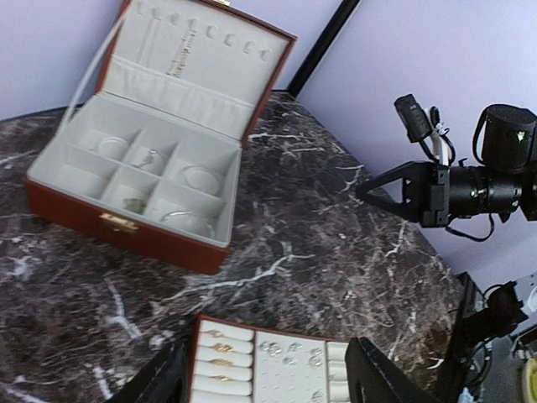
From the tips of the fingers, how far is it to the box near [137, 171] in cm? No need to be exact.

29cm

